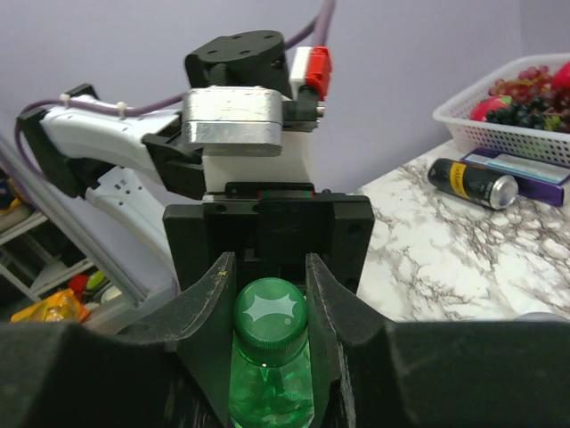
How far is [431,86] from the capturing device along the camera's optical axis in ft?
2.518

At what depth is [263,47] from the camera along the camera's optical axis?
208 mm

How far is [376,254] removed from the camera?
605mm

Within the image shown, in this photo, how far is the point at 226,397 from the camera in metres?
0.116

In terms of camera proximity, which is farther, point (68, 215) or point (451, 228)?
point (68, 215)

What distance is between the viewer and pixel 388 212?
0.684 m

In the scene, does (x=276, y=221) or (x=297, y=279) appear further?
(x=297, y=279)

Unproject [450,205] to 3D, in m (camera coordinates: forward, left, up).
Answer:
(0.624, -0.292, 0.019)

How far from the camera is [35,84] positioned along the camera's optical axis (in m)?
0.580

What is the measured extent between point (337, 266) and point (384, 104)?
661 millimetres

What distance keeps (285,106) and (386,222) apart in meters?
0.550

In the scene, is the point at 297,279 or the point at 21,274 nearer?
the point at 297,279

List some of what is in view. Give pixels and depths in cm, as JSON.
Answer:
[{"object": "cap", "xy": [270, 312], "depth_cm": 13.3}]

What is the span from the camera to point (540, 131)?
0.504 metres

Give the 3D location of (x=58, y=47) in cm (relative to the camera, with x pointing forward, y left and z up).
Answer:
(56.4, 37.4, 27.4)

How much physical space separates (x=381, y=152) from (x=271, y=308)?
73.6 cm

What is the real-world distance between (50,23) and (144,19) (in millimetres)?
142

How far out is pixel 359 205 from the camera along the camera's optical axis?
0.181m
